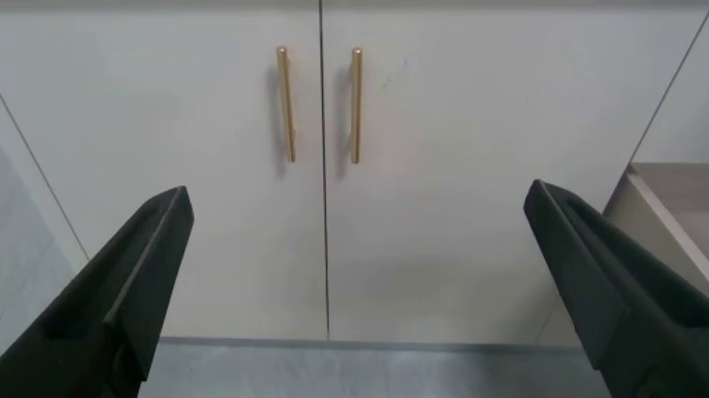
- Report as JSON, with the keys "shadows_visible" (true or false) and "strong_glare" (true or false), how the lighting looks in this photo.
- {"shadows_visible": true, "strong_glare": false}
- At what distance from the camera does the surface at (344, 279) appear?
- ~69.5 centimeters
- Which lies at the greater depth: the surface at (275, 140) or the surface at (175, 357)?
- the surface at (175, 357)
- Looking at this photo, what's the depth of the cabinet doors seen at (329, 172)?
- ~55.9 centimeters
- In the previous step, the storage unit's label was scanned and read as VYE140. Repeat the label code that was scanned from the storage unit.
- The code was VYE140.
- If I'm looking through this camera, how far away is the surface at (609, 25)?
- ~45.8 centimeters
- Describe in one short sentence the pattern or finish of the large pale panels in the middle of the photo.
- They are plain and mostly smooth, with no printed pattern.
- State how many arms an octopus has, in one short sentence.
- An octopus has eight arms.
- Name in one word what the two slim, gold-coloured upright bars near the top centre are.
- Handles
